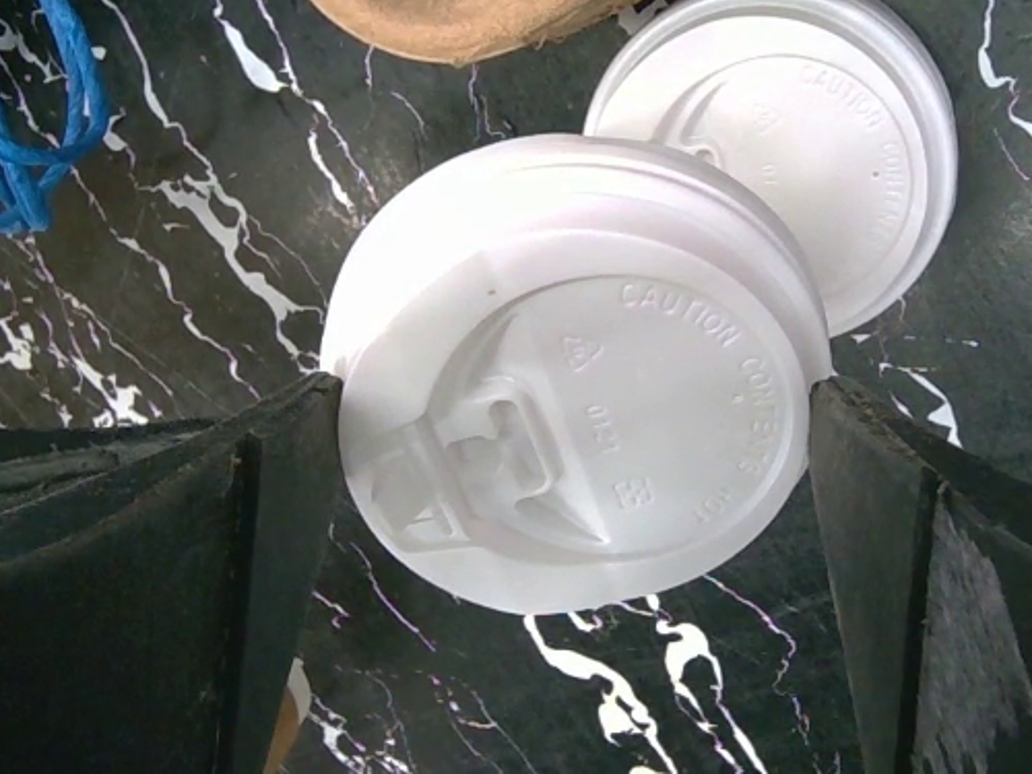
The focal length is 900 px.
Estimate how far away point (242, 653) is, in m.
0.10
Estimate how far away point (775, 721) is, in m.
0.31
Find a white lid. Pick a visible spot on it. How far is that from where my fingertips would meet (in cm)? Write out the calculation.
Where the fingertips would meet: at (573, 394), depth ≈ 14.9 cm
White lid: at (781, 81), depth ≈ 19.5 cm
Forward = object depth - fingertip depth = 19.5 - 14.9 = 4.6 cm
Right of the fingertips ≈ 4.3 cm
Down from the fingertips ≈ -6.2 cm
Total distance = sqrt(forward^2 + right^2 + down^2) = sqrt(4.6^2 + 4.3^2 + (-6.2)^2) = 8.8 cm
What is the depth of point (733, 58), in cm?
19.4
